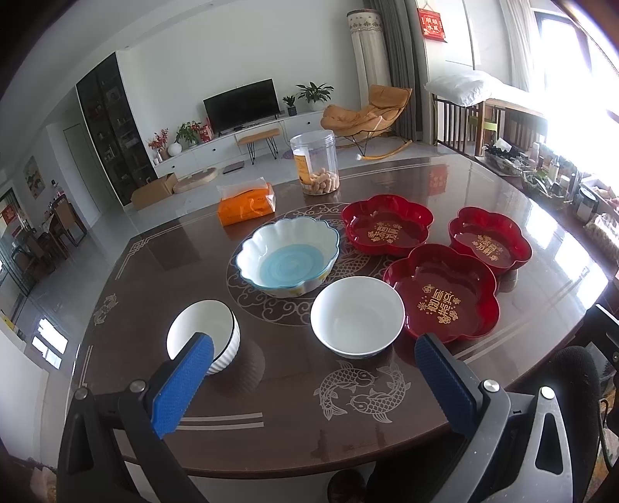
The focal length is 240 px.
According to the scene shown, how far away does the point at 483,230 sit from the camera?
0.402m

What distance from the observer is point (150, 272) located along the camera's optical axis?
513mm

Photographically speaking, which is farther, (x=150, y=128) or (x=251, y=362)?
(x=150, y=128)

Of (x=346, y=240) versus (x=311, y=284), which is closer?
(x=311, y=284)

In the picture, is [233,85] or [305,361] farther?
[233,85]

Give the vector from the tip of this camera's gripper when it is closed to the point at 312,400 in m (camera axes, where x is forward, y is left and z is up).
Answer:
(0.128, 0.000, -0.129)

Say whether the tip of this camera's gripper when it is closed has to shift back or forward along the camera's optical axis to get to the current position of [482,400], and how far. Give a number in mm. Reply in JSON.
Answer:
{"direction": "back", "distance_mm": 75}

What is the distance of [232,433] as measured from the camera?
0.235 meters

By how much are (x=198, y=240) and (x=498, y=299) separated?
2.195ft

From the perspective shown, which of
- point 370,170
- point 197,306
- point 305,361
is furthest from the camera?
point 370,170

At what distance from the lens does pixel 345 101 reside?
2.436 m

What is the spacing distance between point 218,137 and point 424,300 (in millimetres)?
2941

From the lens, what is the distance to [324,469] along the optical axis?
19.7cm

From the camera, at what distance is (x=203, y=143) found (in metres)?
2.403

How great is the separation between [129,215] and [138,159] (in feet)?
2.534

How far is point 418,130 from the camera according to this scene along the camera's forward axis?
217.6cm

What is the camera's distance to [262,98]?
2.279 m

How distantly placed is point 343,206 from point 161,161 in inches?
117.19

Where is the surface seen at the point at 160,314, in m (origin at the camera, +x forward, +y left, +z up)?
(0.402, 0.307, -0.097)

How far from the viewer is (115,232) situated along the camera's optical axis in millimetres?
2257

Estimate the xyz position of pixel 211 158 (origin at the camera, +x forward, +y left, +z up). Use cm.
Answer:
(251.0, 123.4, 132.2)

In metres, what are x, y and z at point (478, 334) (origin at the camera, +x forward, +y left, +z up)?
(0.256, -0.225, -0.092)

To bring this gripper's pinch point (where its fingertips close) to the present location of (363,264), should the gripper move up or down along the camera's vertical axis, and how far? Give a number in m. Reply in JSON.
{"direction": "up", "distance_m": 0.038}

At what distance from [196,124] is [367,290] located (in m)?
3.052

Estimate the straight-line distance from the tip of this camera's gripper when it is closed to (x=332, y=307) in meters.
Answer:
0.182

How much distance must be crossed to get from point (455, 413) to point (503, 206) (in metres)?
0.631

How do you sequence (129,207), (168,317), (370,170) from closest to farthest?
(168,317), (370,170), (129,207)
